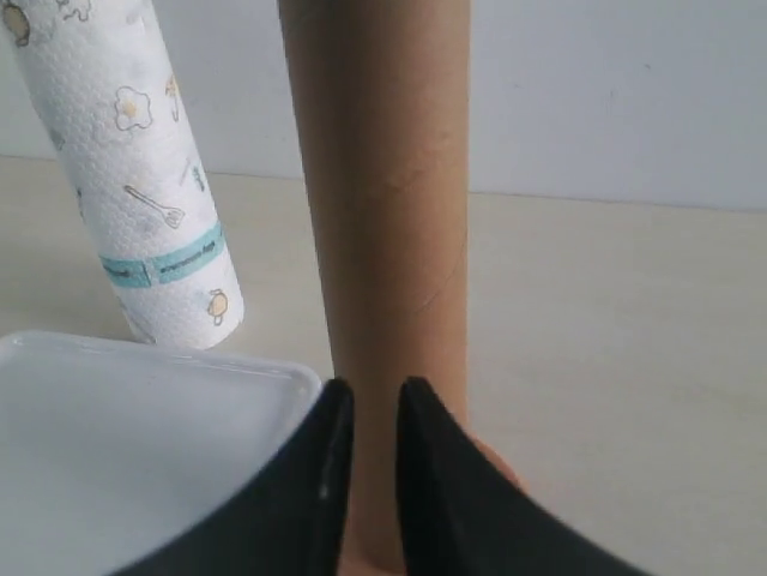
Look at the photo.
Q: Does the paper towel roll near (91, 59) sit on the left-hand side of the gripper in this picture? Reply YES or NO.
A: YES
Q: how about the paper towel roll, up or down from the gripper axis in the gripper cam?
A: up
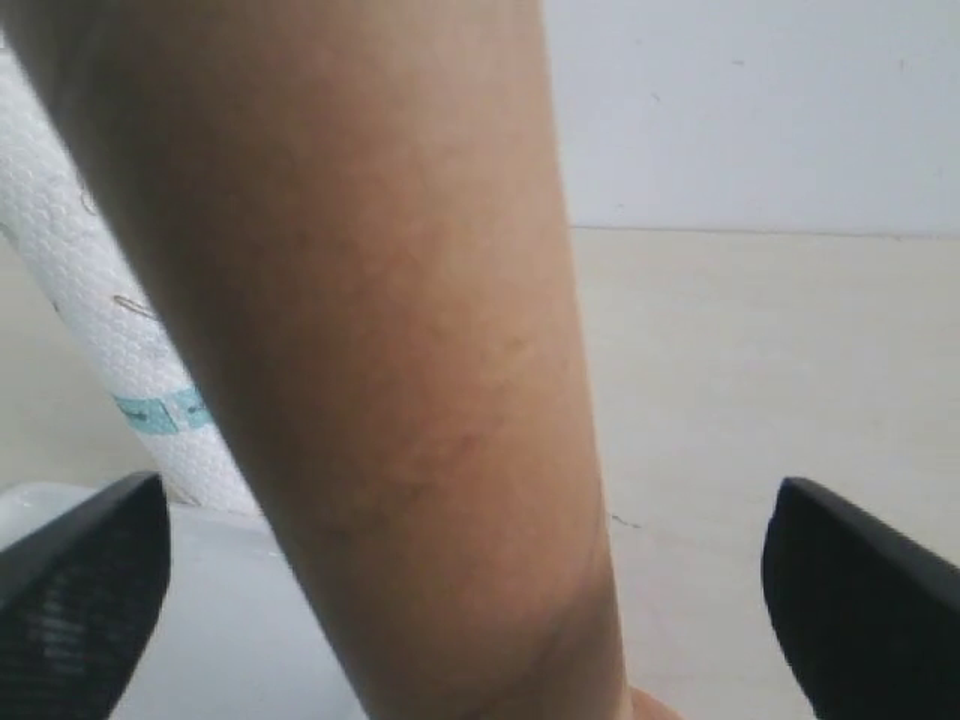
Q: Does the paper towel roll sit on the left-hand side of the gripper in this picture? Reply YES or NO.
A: YES
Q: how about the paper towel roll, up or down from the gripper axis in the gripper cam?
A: up
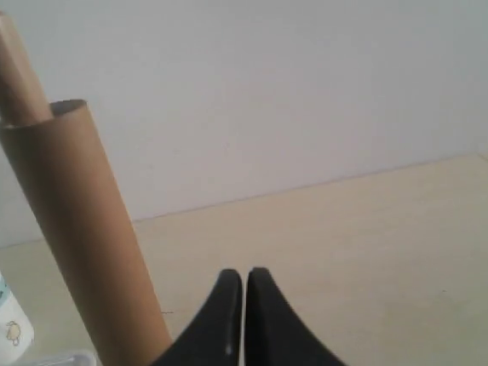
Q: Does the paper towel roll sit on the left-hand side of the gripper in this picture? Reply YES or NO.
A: YES
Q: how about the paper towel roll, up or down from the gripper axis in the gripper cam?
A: down
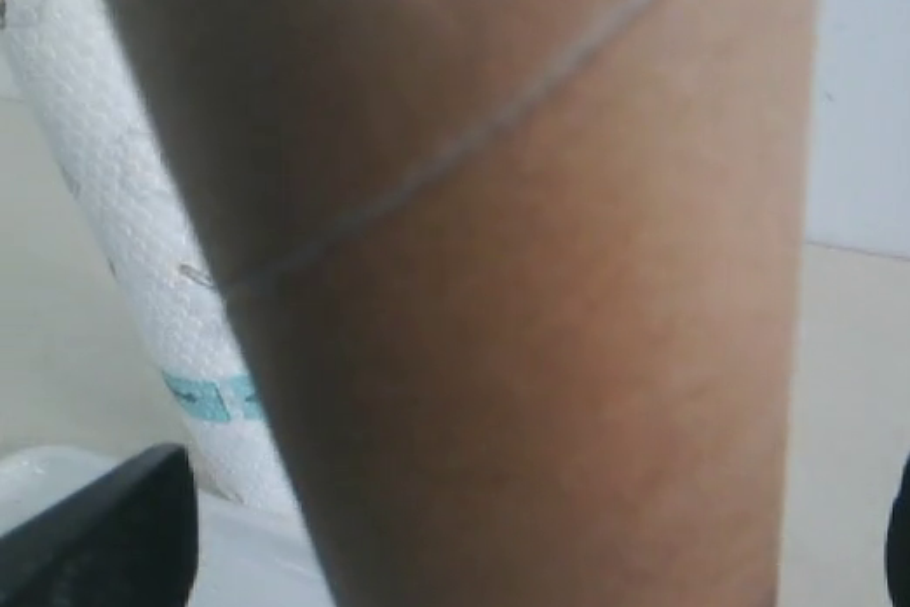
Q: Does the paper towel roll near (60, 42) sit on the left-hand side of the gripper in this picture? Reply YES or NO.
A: YES
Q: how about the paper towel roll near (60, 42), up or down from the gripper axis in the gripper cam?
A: up
